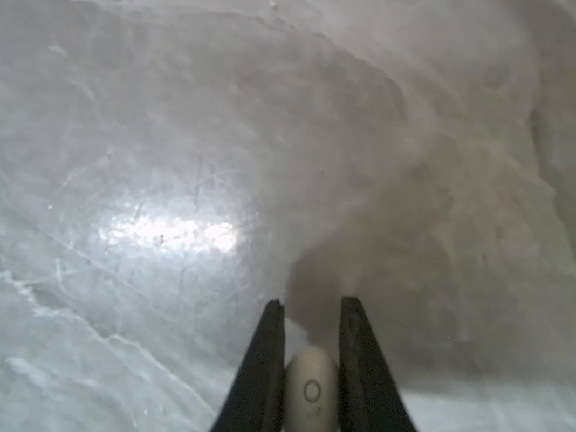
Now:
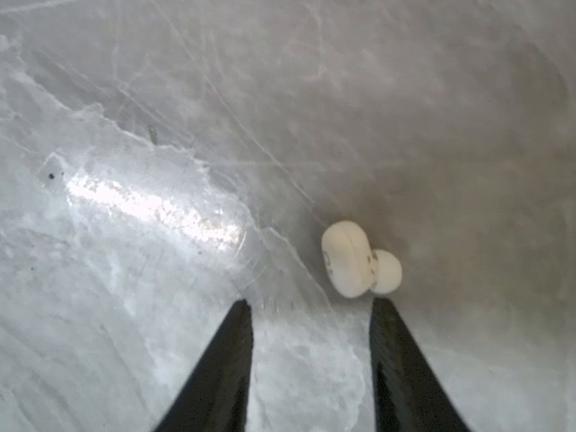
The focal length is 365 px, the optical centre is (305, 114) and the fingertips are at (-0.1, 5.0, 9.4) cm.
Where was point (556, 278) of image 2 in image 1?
[452, 318]
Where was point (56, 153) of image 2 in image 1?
out of view
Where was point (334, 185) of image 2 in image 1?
[167, 274]
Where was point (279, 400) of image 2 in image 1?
out of view
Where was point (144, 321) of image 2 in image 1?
out of view
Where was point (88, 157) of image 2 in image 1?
out of view
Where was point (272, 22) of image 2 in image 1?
[42, 111]
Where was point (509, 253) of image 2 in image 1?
[387, 303]
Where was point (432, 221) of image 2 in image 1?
[287, 288]
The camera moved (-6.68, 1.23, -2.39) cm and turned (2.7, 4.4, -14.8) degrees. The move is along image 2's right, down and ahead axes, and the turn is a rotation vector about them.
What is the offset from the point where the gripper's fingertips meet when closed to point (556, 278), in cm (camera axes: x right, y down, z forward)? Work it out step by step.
Same point in image 1: (452, 318)
Lens distortion: small
Without the rotation = (452, 318) rotated by (-2.7, -4.4, 14.8) degrees = (366, 364)
Disparity in x = 366 − 556 = -190 px
Pixels from centre = 366 − 305 = 61 px
Depth = (focal length × move right − pixels from centre × move ahead) ÷ disparity = (365 × (-6.68) − 61 × (-2.39)) ÷ (-190) = (-2438.2 − (-145.79)) ÷ (-190) = -2292.41 ÷ (-190) = 12.1 cm
Right of the camera ≈ 8.3 cm
Down from the camera ≈ 5.1 cm
From the fingertips = (right, down, depth) − fingertips = (8.3, 5.1, 12.1) − (-0.1, 5.0, 9.4) = (8.4, 0.1, 2.7) cm
Between the fingers? no
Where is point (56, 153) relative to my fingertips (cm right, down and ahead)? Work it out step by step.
Same point in image 1: out of view, so can't triangulate
Estimated depth ≈ 12.5 cm
Right of the camera = (x − centre x) × depth ÷ focal length = (56 − 305) × 12.5 ÷ 365 = -8.5 cm
Down from the camera = (y − centre y) × depth ÷ focal length = (153 − 114) × 12.5 ÷ 365 = 1.3 cm
From the fingertips = (right, down, depth) − fingertips = (-8.5, 1.3, 12.5) − (-0.1, 5.0, 9.4) = (-8.4, -3.7, 3.1) cm
Between the fingers? no
